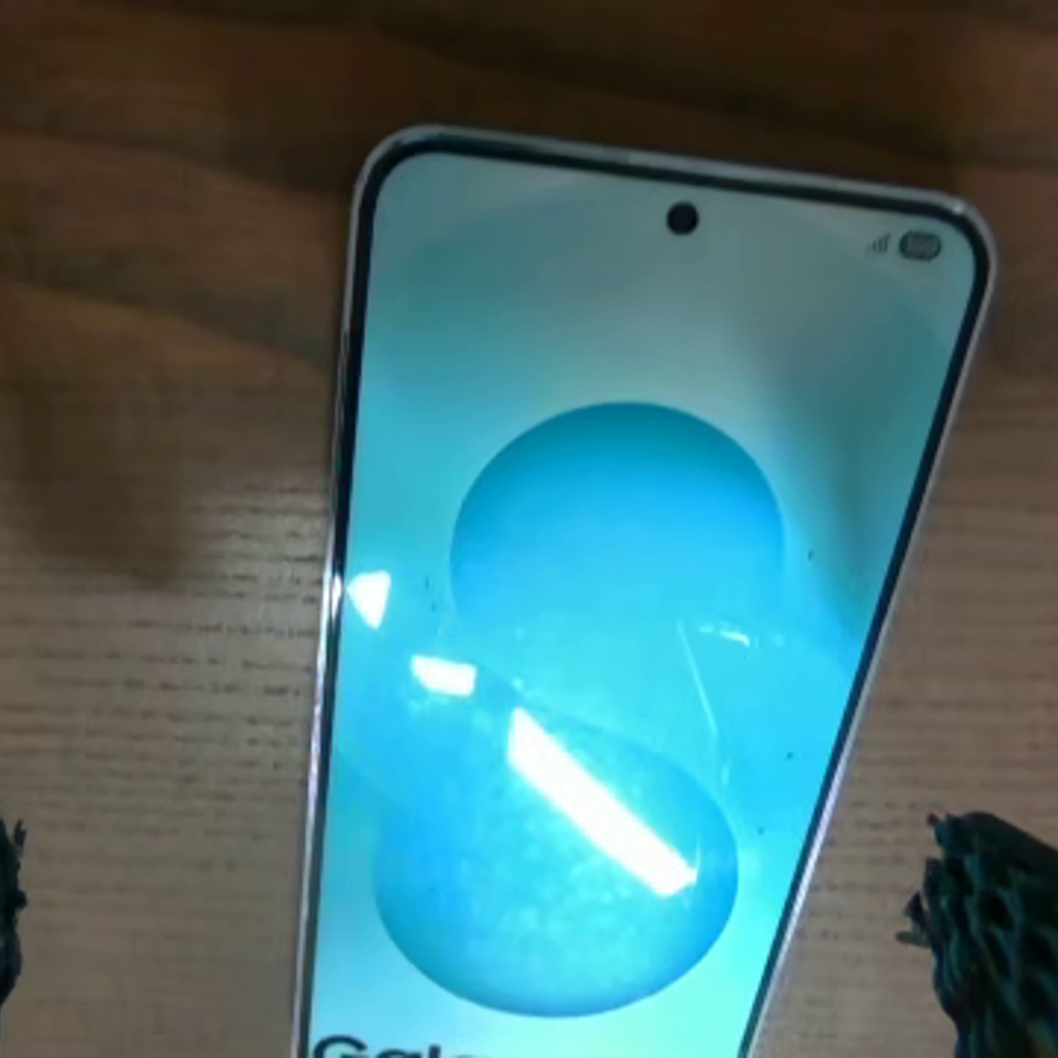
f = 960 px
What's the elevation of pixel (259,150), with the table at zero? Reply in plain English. It's 0 inches up.
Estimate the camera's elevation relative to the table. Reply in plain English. It's 4 inches up.
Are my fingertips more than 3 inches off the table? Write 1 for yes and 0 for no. 0
